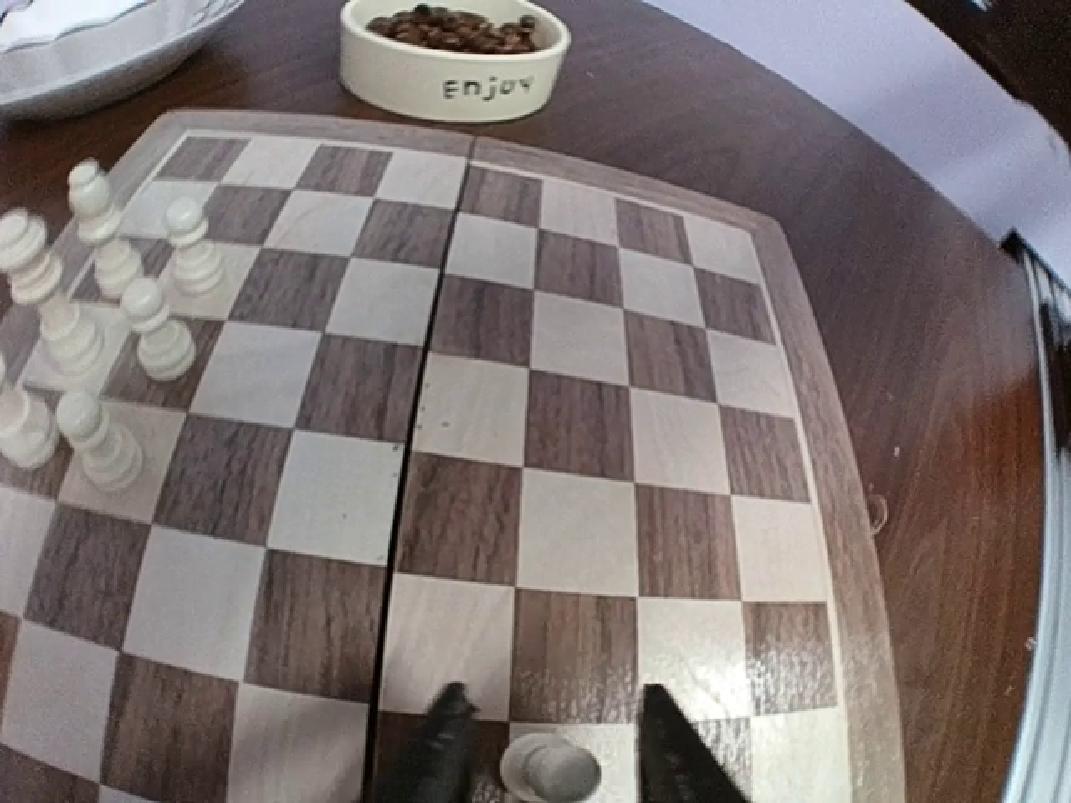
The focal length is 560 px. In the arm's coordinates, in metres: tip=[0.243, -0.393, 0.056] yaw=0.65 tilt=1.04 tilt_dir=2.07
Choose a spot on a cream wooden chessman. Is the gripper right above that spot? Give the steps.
Cream wooden chessman: pixel (553, 772)
Spot straight below the gripper: (533, 716)
Gap right in the image ≈ -0.003 m
Gap up in the image ≈ -0.012 m
Image right, in the arm's axes = (cos(yaw), sin(yaw)) = (cos(0.65), sin(0.65)) = (0.796, 0.605)
Image up, in the arm's axes = (-sin(yaw), cos(yaw)) = (-0.605, 0.796)
Move = gap right × image right + gap up × image up = -0.003 × (0.796, 0.605) + (-0.012) × (-0.605, 0.796) = (0.005, -0.011) m
New position = tip + move = (0.243, -0.393) + (0.005, -0.011) = (0.248, -0.404) m
Distance to move = √(0.005² + (-0.011)²) = 0.012 m
Lined up (within 0.02 m)? 0.012 < 0.02, so yes
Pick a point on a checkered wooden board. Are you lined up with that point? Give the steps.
Checkered wooden board: pixel (586, 417)
Spot straight below the gripper: (533, 716)
Gap right in the image ≈ 0.012 m
Gap up in the image ≈ 0.077 m
Image right, in the arm's axes = (cos(yaw), sin(yaw)) = (cos(0.65), sin(0.65)) = (0.796, 0.605)
Image up, in the arm's axes = (-sin(yaw), cos(yaw)) = (-0.605, 0.796)
Move = gap right × image right + gap up × image up = 0.012 × (0.796, 0.605) + 0.077 × (-0.605, 0.796) = (-0.037, 0.069) m
New position = tip + move = (0.243, -0.393) + (-0.037, 0.069) = (0.206, -0.324) m
Distance to move = √((-0.037)² + 0.069²) = 0.078 m
Lined up (within 0.02 m)? 0.078 ≥ 0.02, so no
